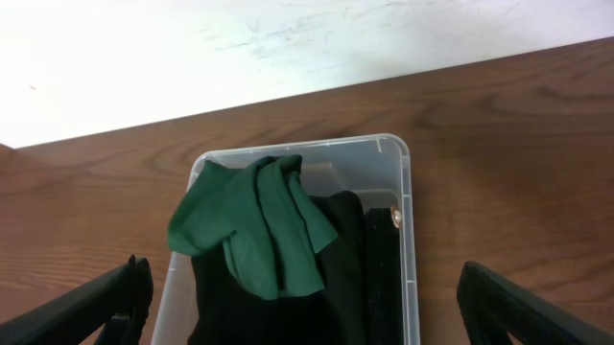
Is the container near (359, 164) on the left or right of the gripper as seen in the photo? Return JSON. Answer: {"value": "right"}
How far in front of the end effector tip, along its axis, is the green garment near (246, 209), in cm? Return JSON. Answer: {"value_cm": 20.5}
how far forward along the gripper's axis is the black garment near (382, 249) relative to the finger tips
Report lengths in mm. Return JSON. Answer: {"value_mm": 181}
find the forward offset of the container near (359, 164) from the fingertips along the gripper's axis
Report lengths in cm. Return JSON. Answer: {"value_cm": 30.1}
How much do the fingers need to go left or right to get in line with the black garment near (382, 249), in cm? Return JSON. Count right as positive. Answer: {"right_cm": 7.7}
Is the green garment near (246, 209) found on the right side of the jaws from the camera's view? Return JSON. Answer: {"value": false}
